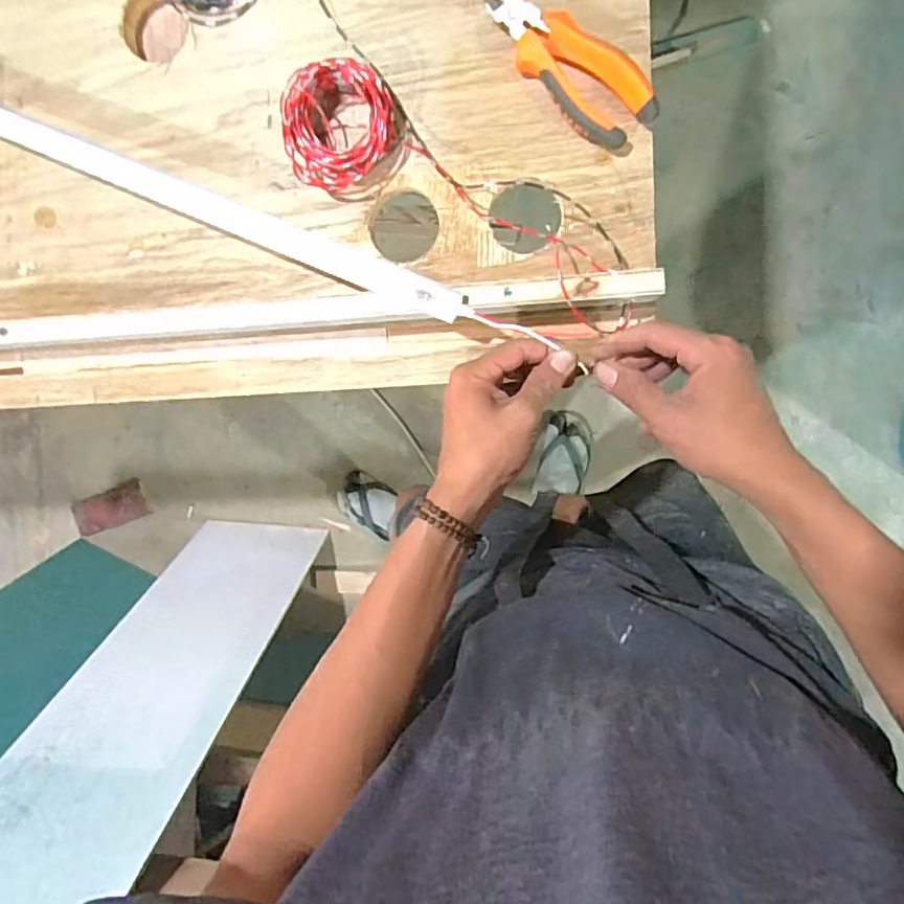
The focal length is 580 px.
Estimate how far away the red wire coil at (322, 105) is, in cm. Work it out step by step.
Opposite edges: (342, 57), (341, 193)
Physical size ≈ 10.5 cm
Size in pixels = √((342 - 341)² + (193 - 57)²) = 136 px
Depth = focal length × physical size / size in pixels = 580 × 10.5 / 136 = 44.8 cm
